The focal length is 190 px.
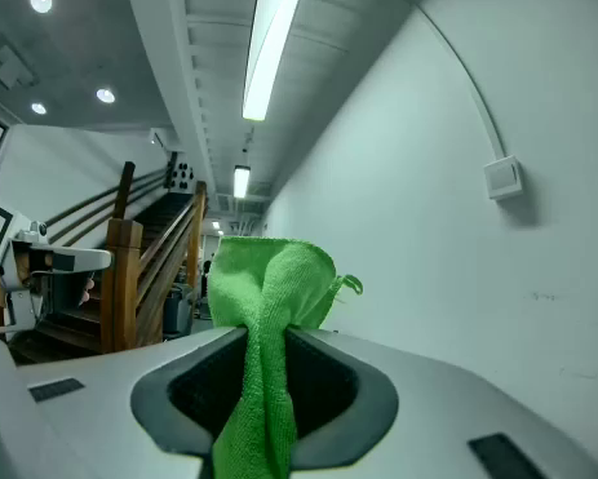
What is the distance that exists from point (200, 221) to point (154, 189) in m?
1.89

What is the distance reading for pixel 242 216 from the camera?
13.998 feet

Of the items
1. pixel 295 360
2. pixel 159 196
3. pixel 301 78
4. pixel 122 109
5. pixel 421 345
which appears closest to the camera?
pixel 295 360

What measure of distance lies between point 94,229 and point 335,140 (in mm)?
3192

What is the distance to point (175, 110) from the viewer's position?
1.32 m

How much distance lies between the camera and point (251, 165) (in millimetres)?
2817

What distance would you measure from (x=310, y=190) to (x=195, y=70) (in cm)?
141.8

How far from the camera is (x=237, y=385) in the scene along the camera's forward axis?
0.278 ft

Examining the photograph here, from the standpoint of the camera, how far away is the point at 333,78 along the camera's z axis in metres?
1.26

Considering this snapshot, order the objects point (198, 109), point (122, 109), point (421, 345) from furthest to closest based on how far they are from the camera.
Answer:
1. point (122, 109)
2. point (198, 109)
3. point (421, 345)

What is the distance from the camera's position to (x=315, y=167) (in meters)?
1.60

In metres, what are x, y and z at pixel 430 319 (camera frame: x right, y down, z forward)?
(0.422, 0.251, 0.550)

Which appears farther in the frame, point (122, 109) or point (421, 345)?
point (122, 109)

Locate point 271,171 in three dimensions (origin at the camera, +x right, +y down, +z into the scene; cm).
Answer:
(-42.0, -110.2, 300.3)

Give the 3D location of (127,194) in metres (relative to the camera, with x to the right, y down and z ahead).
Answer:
(-2.868, -0.767, 2.492)

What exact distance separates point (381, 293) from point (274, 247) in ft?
2.60

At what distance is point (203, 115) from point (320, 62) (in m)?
1.28

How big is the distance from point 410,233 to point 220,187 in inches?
145.93

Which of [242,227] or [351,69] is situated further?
[242,227]

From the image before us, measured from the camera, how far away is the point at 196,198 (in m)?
2.64

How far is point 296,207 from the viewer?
205.6cm

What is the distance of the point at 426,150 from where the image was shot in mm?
595

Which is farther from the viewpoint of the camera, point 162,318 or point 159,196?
point 159,196
